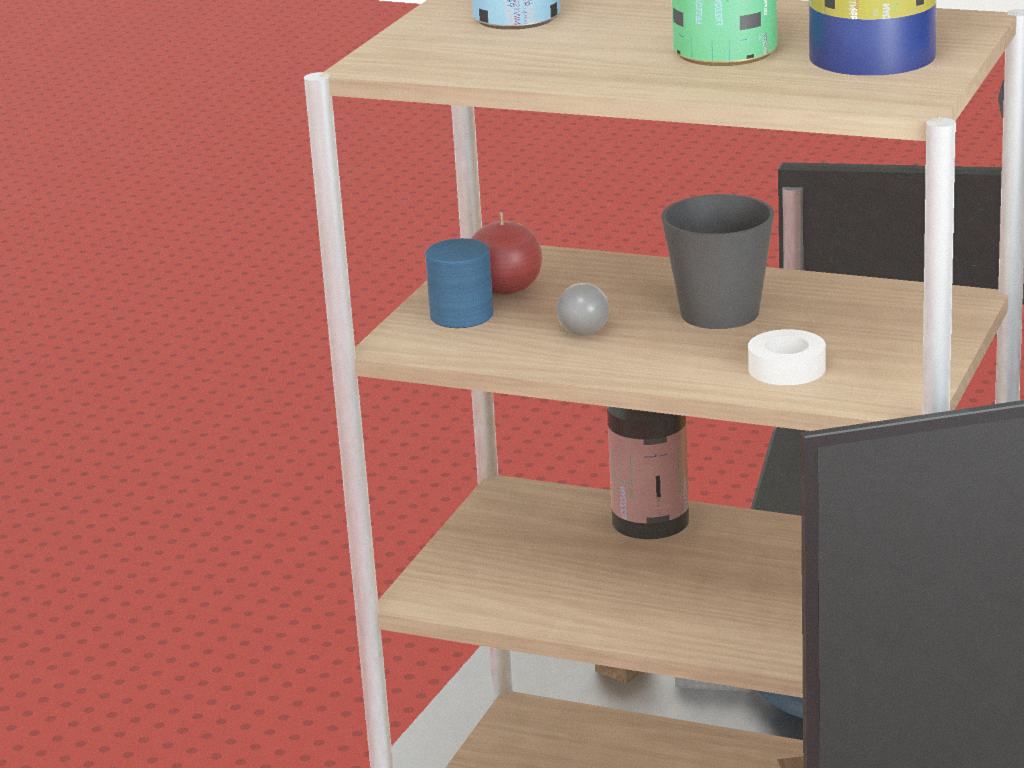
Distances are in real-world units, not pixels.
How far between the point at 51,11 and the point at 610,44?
19.148 ft

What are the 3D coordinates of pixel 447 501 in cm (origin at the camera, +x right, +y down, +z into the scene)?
(-11.4, 20.8, 439.0)

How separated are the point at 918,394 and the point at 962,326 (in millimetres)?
123

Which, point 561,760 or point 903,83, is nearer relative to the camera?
point 903,83

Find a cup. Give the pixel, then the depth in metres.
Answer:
(718,257), 1.834 metres

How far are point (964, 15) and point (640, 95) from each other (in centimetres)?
28.2

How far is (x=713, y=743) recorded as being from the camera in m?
2.155

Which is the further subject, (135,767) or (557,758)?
(135,767)

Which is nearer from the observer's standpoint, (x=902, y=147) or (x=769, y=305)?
(x=769, y=305)

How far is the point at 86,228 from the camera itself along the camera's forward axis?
5723 millimetres

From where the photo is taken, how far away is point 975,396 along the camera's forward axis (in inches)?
183.23

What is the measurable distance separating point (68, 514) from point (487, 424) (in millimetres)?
2431

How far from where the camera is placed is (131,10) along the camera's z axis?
7347 mm

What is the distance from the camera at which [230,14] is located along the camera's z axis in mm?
7250

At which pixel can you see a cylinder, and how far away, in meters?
(459, 283), 1.882 meters

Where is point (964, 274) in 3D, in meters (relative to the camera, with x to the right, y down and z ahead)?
(0.621, -0.150, 3.404)

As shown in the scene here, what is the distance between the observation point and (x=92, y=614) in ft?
13.442

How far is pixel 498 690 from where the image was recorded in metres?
2.244

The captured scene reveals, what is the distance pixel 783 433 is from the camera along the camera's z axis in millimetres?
3528
